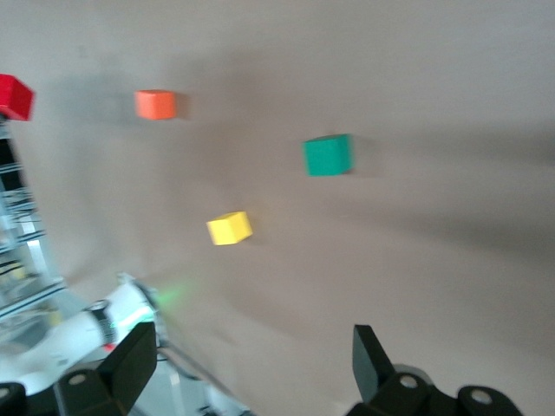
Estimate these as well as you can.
<question>Operator check: the green cube at (328, 156) left or right of TCP?</question>
<answer>Hmm, right.</answer>
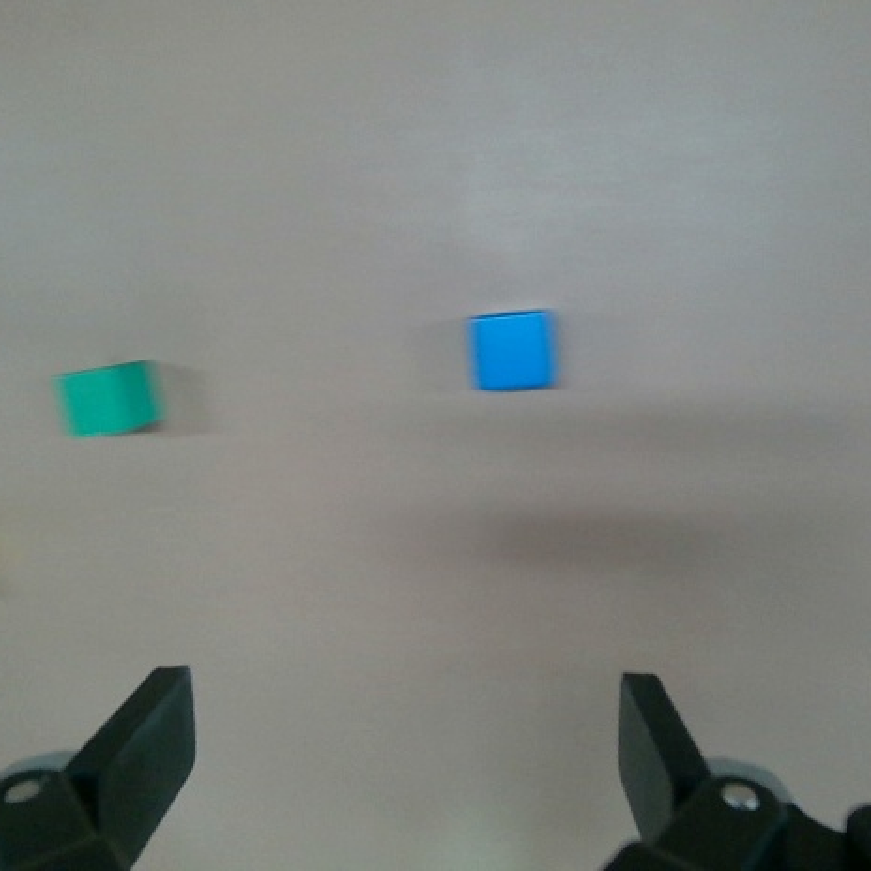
<question>Operator check: the blue block at (513, 346) left or right of TCP?</question>
<answer>Hmm, right.</answer>
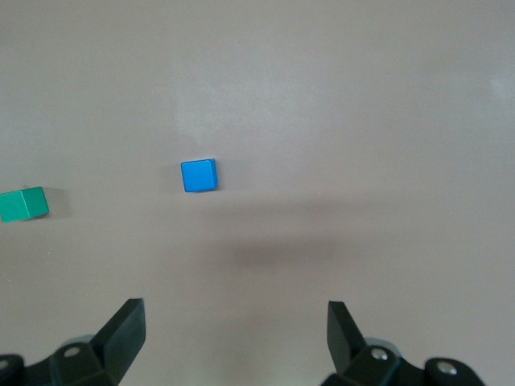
<question>Operator check: the blue block at (199, 173) left or right of TCP?</question>
<answer>Hmm, left.</answer>
